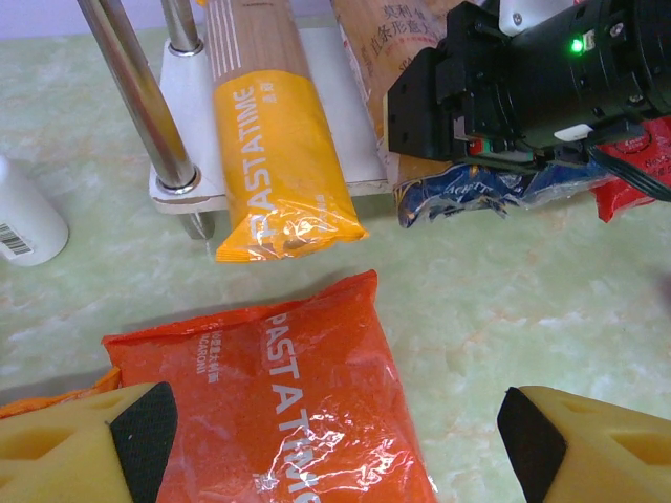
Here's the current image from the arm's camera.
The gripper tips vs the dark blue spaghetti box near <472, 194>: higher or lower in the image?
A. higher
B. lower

B

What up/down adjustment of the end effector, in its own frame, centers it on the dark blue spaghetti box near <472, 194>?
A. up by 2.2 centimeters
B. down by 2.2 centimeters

B

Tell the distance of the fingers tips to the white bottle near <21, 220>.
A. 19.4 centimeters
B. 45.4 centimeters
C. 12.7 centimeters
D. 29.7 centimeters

D

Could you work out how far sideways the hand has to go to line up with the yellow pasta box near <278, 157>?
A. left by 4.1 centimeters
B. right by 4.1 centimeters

A

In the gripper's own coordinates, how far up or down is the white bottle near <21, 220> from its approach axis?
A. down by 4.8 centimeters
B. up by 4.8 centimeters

A

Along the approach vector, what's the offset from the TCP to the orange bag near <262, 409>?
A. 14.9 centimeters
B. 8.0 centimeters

B

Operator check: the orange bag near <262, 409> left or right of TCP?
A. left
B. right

A

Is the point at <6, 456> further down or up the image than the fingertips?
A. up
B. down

B

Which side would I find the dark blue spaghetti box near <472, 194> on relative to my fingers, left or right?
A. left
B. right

B

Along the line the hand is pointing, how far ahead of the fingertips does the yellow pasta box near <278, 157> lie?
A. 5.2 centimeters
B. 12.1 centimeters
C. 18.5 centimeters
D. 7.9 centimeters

C

